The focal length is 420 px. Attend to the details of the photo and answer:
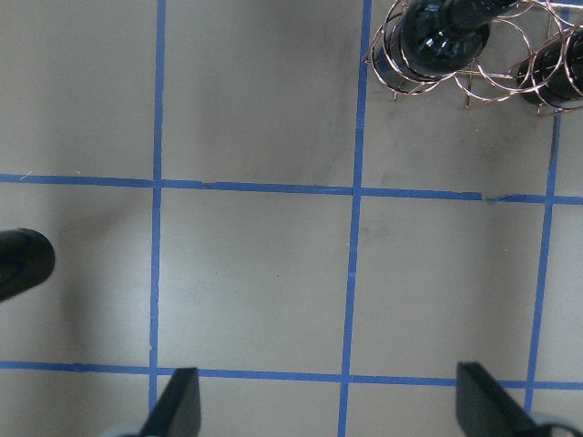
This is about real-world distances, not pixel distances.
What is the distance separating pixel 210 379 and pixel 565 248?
0.47 metres

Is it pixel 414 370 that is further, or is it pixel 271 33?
pixel 414 370

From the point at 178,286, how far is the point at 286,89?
0.907 ft

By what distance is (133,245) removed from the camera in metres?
0.52

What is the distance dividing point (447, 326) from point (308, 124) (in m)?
0.31

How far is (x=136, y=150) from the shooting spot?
1.677 feet

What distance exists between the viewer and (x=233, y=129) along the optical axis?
1.670ft

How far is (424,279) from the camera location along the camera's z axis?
0.53 meters

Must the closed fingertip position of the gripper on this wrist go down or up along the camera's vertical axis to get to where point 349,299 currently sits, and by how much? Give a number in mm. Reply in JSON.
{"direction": "down", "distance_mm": 46}

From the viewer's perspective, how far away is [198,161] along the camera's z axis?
513mm

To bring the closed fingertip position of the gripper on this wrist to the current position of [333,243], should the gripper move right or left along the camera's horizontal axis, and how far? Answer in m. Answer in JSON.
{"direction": "right", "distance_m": 0.035}

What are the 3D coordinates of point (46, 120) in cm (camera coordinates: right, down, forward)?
(-30.3, -11.5, 50.8)

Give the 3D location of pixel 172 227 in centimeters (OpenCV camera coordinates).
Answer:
(-15.4, 1.4, 52.0)

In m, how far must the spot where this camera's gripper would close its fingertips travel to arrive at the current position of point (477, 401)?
0.06

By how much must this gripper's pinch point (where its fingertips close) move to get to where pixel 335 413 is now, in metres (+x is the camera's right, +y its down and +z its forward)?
(0.039, 0.196, 0.383)

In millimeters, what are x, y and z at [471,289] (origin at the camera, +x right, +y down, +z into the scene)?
(219, 93, 528)

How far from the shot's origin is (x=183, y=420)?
0.409 feet

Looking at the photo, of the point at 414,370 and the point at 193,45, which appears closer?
the point at 193,45

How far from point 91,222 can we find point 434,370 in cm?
47.0

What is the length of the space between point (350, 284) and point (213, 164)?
225 millimetres

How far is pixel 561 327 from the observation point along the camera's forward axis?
53.2 cm

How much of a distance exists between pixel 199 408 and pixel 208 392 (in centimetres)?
43.4

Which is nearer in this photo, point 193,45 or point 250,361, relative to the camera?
point 193,45

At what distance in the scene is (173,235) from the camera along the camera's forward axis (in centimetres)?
52.1

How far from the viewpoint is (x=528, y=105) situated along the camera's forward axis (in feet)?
1.66
